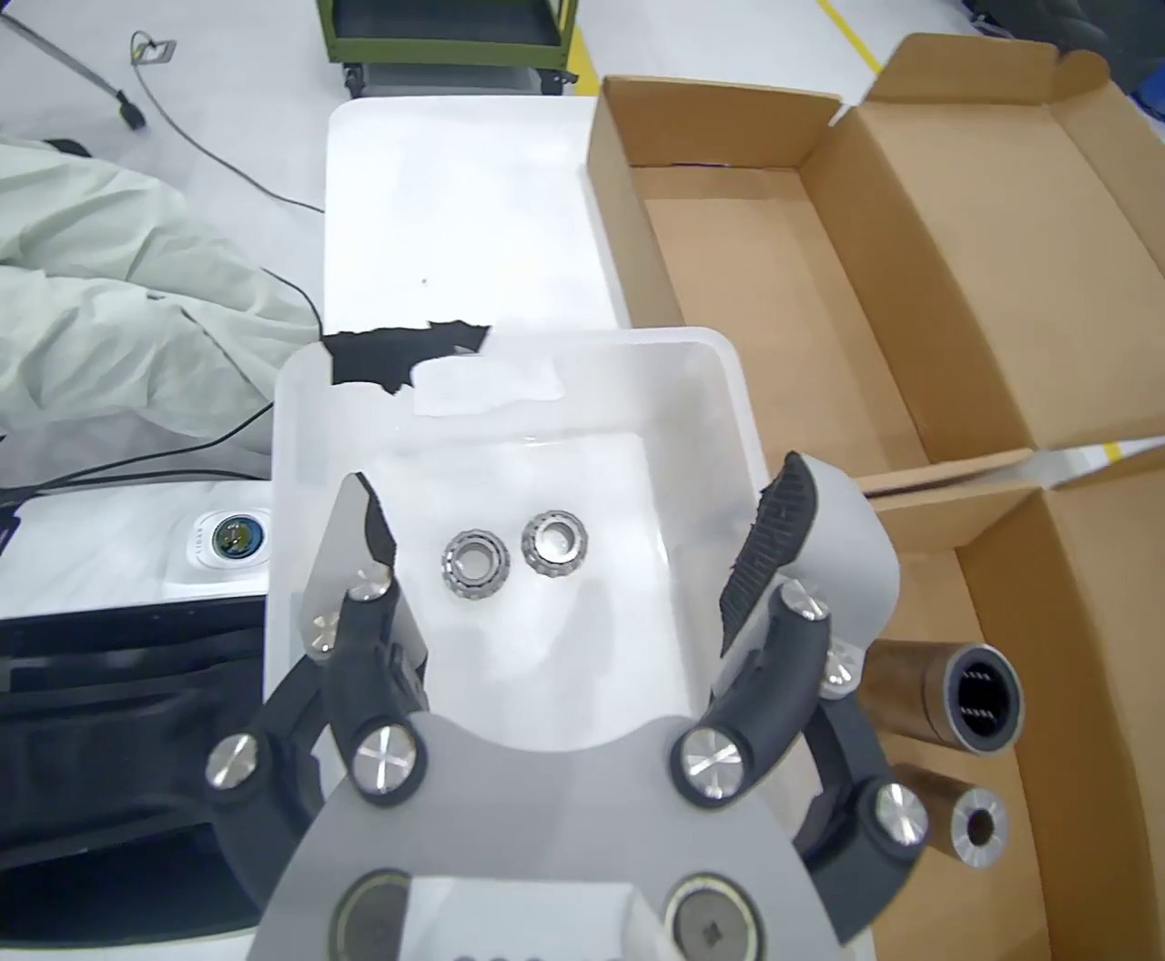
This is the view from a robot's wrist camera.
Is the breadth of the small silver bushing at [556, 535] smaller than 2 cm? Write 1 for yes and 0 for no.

0

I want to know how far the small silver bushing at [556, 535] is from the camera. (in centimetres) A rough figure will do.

25

